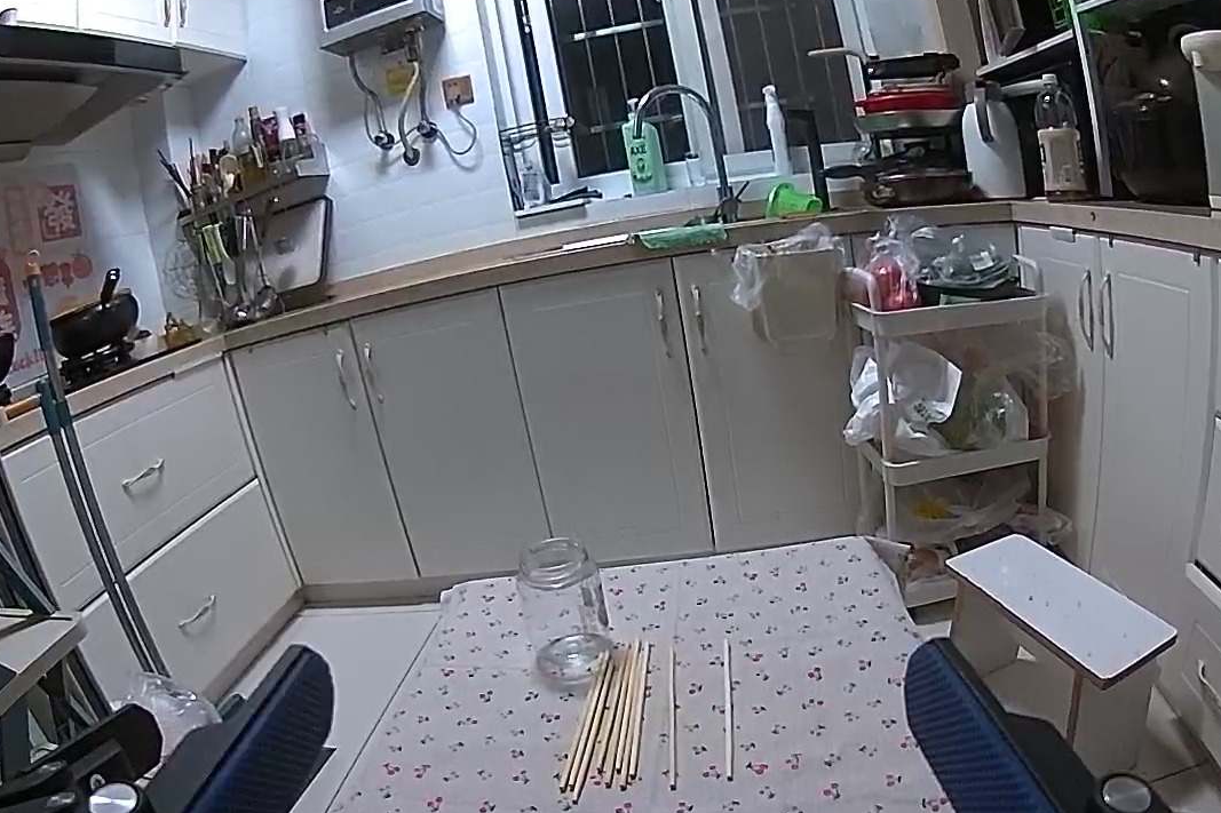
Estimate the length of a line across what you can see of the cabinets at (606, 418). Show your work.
True size: about 36.6 cm
Endpoints: (529, 434), (694, 401)
Size in pixels = sqrt((694 - 529)^2 + (434 - 401)^2) = 168 px
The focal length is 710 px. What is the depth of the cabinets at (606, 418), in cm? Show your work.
Depth = focal length * true size / size in pixels = 710 * 36.6 / 168 = 154.7 cm
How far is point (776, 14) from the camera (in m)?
1.725
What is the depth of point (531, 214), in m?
1.881
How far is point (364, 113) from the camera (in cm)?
181.6
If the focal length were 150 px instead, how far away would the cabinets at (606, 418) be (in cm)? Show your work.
Depth = focal length * true size / size in pixels = 150 * 36.6 / 168 = 32.7 cm
